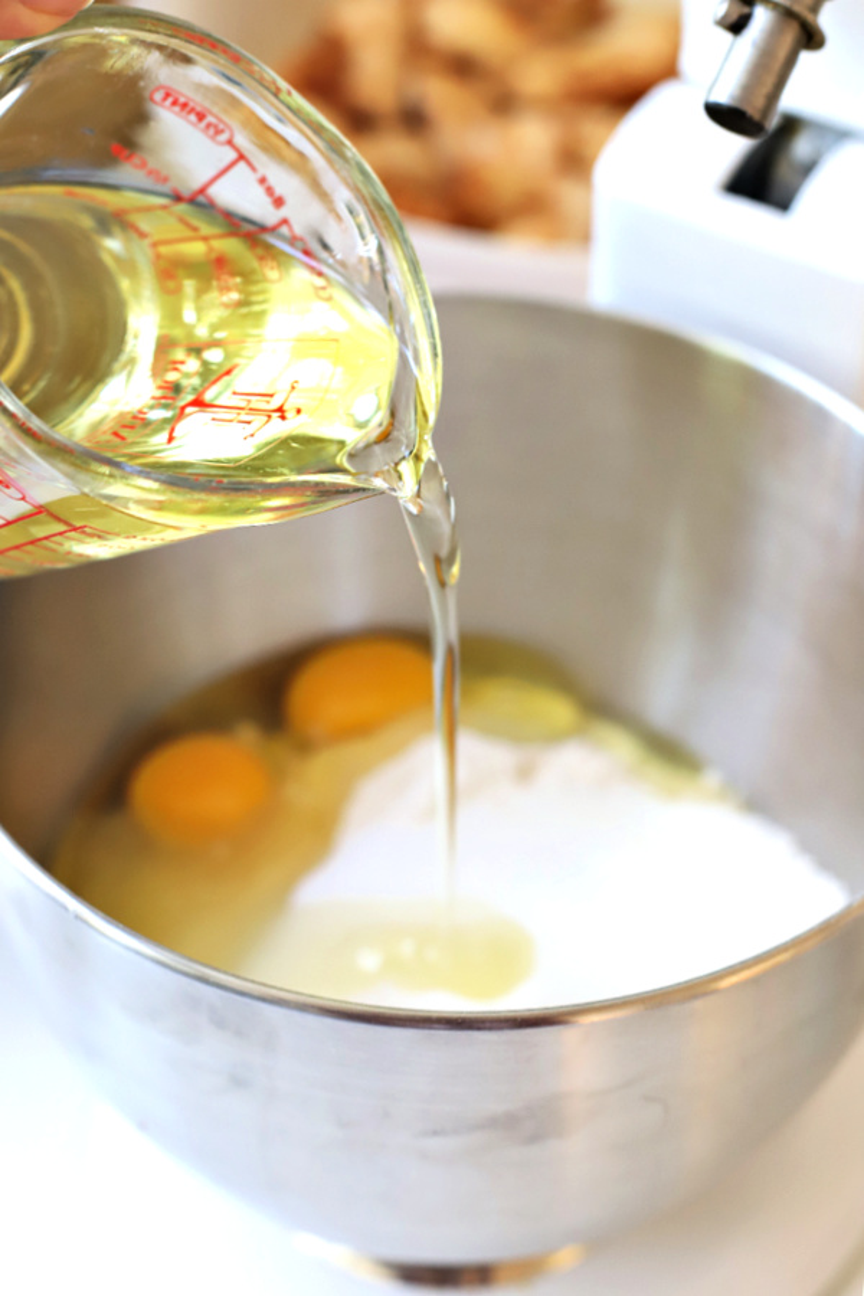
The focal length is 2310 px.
[request] What is the real-world size of the egg yolk seen at 356,687 at its longest? Measure in mm. Answer in a sentence.
[reply] It's about 43 mm long.
